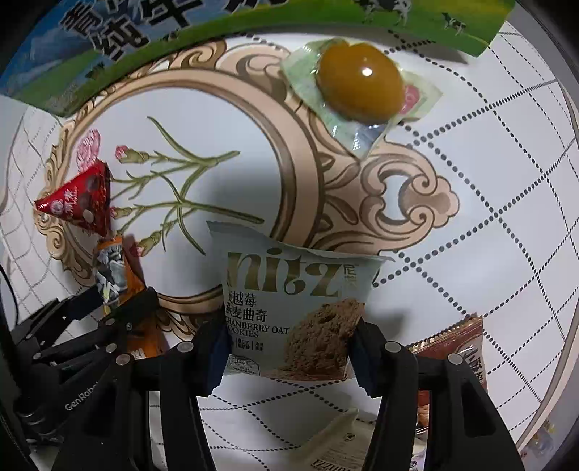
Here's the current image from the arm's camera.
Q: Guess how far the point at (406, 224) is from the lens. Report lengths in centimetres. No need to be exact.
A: 11 cm.
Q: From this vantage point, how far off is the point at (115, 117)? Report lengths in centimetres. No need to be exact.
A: 12 cm.
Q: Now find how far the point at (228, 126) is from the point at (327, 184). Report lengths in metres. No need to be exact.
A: 0.07 m.
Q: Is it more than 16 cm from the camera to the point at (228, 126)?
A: No.
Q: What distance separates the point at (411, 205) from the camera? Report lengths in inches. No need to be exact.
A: 4 in.
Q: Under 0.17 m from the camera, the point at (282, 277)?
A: Yes.
